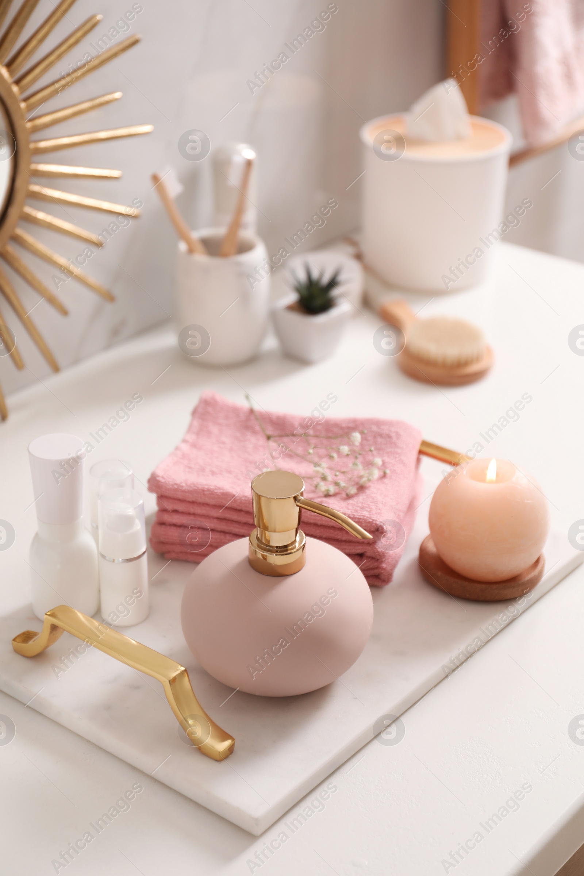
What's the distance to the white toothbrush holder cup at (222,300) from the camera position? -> around 109.1 centimetres
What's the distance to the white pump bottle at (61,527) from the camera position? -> around 80.3 centimetres
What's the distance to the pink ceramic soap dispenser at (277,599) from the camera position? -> around 75.6 centimetres
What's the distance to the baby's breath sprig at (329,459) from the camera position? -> around 91.1 centimetres
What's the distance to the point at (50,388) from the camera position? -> around 109.2 centimetres
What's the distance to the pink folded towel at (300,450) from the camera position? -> around 92.1 centimetres
